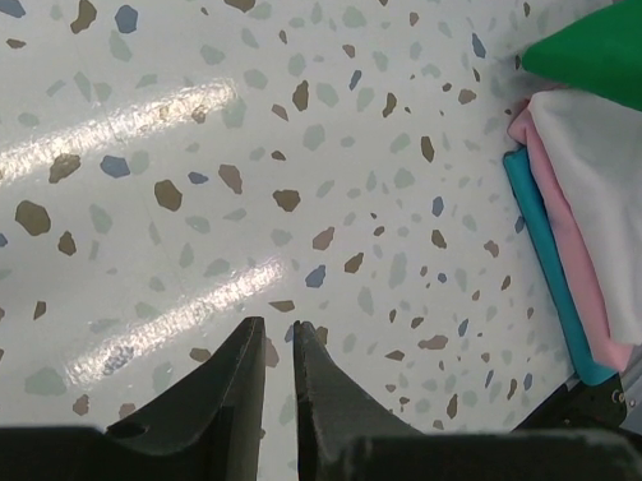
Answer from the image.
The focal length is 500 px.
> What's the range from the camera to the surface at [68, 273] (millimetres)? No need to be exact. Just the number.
259
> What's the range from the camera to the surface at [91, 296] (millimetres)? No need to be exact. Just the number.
265
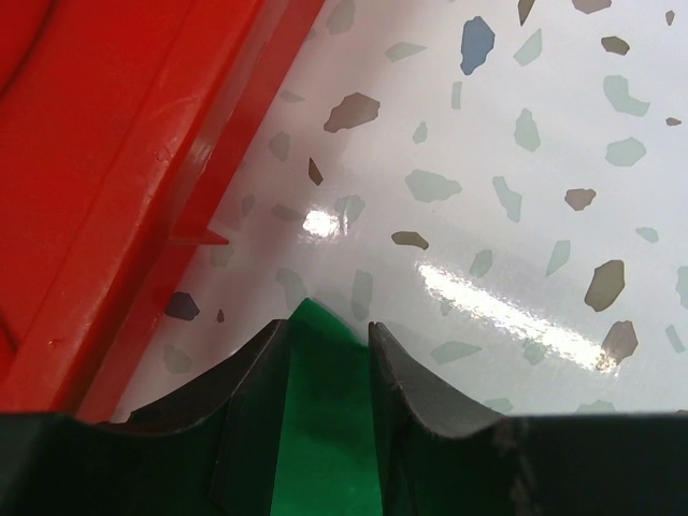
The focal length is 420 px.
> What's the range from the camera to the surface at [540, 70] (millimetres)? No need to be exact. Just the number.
157
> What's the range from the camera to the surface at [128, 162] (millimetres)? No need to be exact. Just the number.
87
